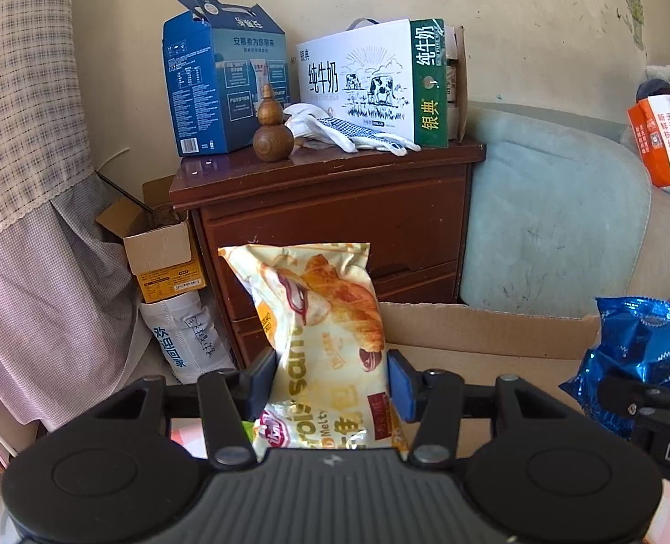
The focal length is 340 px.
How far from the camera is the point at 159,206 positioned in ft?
2.284

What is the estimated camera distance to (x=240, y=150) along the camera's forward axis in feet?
1.798

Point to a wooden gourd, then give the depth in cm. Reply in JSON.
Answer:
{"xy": [270, 130], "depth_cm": 41.1}

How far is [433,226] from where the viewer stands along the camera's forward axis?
0.550 meters

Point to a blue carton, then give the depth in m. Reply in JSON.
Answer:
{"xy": [223, 76], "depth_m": 0.465}

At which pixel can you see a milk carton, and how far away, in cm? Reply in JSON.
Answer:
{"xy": [373, 80], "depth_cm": 47.7}

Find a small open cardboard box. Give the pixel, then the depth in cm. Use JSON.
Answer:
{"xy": [159, 253], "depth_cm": 52.0}

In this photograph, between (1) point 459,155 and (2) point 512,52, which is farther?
(2) point 512,52

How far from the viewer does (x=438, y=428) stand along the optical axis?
0.221ft

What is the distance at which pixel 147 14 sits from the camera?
50.7 centimetres

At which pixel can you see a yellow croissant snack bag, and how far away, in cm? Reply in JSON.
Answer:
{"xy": [323, 334], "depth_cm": 13.2}

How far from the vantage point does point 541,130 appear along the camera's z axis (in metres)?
0.381

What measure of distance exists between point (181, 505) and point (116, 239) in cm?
62.9

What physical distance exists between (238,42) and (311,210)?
1.121ft

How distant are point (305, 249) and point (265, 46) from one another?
1.881 ft

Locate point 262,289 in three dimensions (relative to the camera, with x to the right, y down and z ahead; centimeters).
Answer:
(-3.1, 0.8, 14.5)

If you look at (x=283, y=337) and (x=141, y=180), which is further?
(x=141, y=180)

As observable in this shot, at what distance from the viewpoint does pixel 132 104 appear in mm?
607

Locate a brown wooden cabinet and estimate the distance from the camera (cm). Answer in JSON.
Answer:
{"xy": [332, 216], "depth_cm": 47.3}

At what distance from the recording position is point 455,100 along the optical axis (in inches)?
18.42

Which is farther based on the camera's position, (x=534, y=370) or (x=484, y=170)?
(x=484, y=170)

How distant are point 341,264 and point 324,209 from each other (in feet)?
0.994

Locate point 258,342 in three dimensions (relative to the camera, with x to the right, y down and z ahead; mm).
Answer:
(-124, 115, 533)
